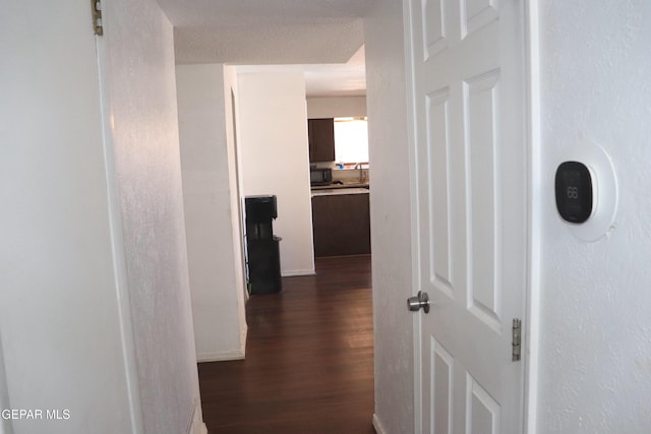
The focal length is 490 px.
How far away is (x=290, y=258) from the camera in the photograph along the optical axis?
618 centimetres

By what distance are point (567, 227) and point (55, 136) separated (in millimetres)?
1165

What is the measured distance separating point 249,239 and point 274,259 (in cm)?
36

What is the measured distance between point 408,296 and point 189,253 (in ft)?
7.22

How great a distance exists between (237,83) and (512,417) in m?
5.20

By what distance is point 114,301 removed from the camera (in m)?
1.41

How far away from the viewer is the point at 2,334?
115 centimetres

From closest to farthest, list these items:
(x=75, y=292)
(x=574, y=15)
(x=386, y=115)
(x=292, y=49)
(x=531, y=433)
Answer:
(x=574, y=15)
(x=531, y=433)
(x=75, y=292)
(x=386, y=115)
(x=292, y=49)

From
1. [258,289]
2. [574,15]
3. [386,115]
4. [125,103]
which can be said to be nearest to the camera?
[574,15]

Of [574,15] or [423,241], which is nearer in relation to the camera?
[574,15]

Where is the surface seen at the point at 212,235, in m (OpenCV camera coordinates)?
(-0.86, 0.14, 3.73)

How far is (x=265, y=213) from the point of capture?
529cm

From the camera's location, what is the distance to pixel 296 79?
232 inches

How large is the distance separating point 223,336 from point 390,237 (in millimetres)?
2105

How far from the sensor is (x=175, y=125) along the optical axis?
2438 millimetres

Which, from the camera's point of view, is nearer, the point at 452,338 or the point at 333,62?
the point at 452,338

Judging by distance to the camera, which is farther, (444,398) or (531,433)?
(444,398)

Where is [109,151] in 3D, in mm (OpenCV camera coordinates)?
(-607, -183, 1388)

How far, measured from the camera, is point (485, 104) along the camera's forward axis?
116 centimetres

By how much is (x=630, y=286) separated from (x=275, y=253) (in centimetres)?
482

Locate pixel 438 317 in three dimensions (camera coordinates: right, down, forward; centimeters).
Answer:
(36, 32, 157)

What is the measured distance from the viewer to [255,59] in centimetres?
357

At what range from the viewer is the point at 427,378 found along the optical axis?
1.73 m
